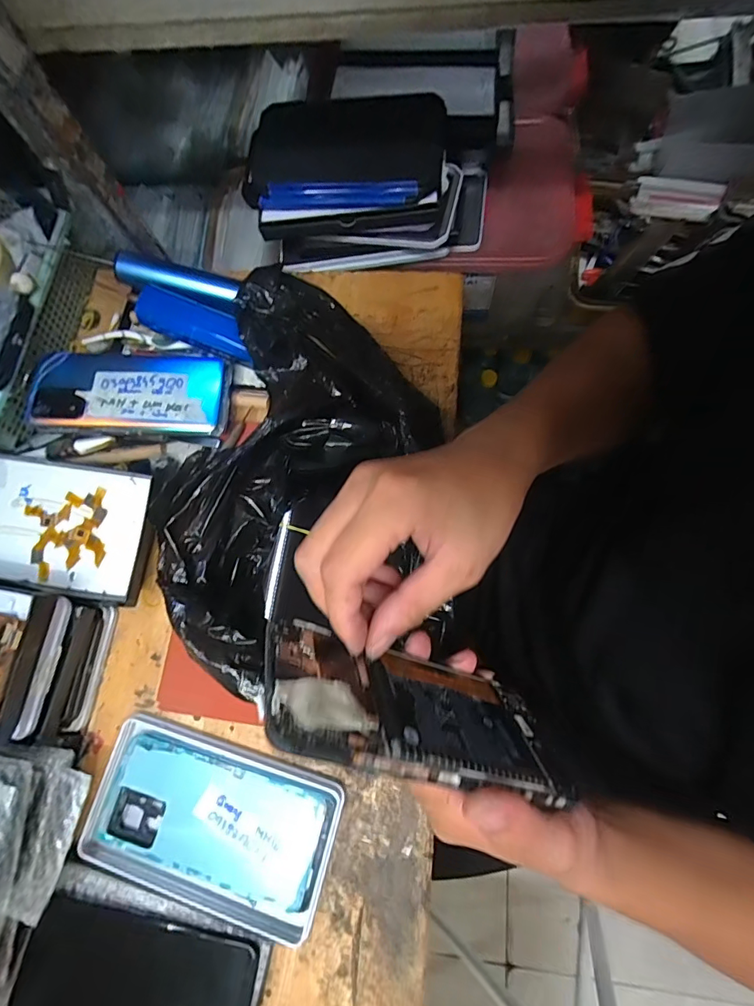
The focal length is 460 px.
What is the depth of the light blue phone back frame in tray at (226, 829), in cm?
35.0
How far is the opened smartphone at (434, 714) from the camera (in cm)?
22.2
